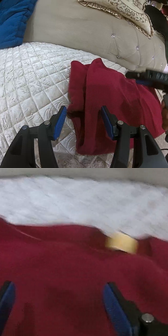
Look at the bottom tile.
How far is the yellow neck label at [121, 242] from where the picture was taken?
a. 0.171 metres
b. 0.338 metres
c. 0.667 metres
a

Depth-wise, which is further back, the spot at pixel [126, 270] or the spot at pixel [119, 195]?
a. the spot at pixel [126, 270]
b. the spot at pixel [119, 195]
b

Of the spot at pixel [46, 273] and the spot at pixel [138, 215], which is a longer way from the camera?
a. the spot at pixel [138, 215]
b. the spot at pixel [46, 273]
a

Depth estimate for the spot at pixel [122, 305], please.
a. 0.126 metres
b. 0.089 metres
b

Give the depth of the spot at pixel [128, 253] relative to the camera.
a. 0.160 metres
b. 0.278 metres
a

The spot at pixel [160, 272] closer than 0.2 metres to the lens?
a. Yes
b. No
a

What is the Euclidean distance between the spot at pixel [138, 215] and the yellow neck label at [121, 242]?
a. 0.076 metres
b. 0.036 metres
a

